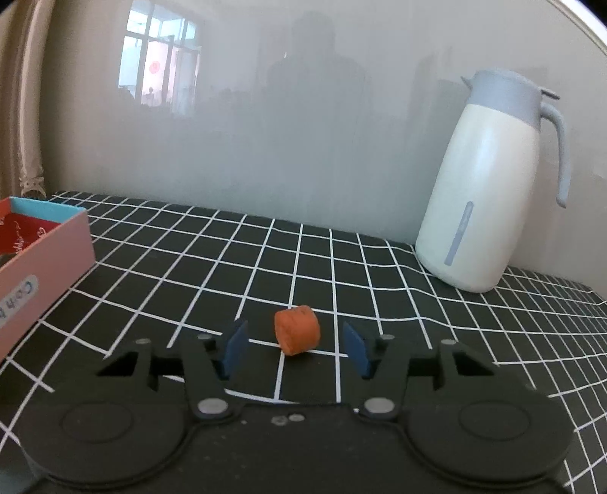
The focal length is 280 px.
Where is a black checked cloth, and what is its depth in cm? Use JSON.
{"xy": [342, 266], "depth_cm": 30.3}
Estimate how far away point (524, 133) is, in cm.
20.3
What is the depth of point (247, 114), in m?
0.346
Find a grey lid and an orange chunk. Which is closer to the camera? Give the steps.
Grey lid: at (506, 95), depth ≈ 19.9 cm
Orange chunk: at (297, 330), depth ≈ 17.5 cm
Depths: 17.5 < 19.9
Answer: orange chunk
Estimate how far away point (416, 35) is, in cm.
26.9
